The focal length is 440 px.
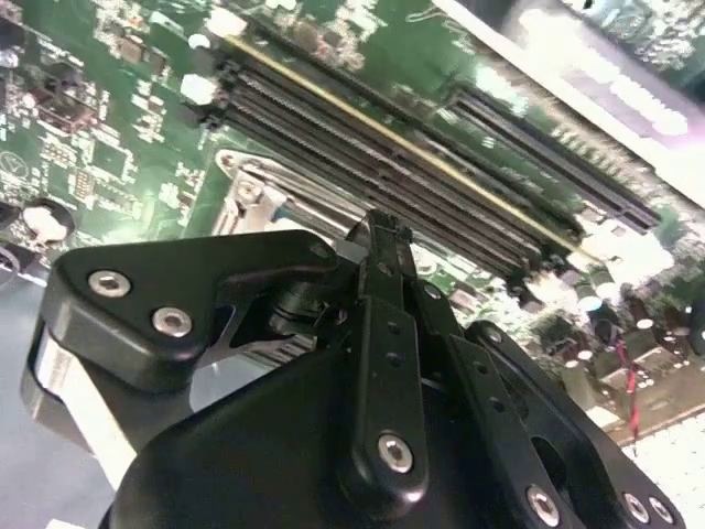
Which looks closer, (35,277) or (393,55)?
(393,55)

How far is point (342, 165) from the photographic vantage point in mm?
168

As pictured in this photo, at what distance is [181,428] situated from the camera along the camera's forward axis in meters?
0.06

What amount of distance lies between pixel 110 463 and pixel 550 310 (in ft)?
0.61

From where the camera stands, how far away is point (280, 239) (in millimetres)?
106

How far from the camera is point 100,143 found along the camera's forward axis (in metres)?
0.18

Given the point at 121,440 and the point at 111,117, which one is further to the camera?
the point at 111,117

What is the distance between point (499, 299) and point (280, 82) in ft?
0.43

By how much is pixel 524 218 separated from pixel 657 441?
0.11m

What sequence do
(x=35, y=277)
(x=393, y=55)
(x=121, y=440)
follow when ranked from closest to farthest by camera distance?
(x=121, y=440)
(x=393, y=55)
(x=35, y=277)

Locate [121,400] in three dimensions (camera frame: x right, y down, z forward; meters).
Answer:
(-0.035, 0.021, 0.066)

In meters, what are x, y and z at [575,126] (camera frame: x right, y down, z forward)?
(0.076, -0.046, 0.146)

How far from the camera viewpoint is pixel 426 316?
0.364 feet

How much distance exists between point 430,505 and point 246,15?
0.478ft

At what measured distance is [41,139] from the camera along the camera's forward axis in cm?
18.1

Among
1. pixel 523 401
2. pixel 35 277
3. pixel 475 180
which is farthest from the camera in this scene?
pixel 35 277

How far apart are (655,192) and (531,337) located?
8.6 cm

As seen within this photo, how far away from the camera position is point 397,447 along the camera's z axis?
6.3cm

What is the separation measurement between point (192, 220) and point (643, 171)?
18.1 cm

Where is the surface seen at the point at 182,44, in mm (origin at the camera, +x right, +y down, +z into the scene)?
(-58, -75, 149)

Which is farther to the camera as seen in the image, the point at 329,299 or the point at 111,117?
the point at 111,117

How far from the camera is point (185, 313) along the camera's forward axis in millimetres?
72

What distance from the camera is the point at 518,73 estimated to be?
0.456ft
